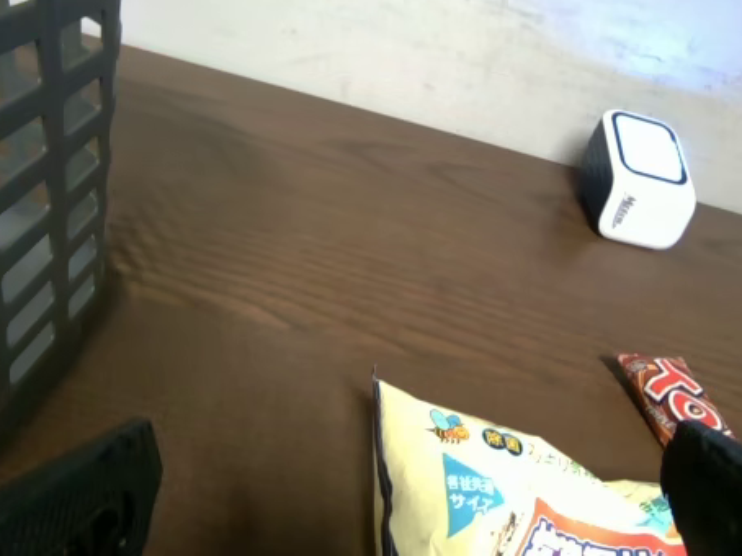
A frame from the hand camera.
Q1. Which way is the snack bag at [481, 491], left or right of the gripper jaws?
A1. Right.

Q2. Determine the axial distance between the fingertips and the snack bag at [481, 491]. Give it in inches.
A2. About 2.8 in.

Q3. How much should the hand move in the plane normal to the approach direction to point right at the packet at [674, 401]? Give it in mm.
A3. Right by 163 mm and down by 145 mm.

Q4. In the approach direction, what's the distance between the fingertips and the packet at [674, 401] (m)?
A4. About 0.181 m.

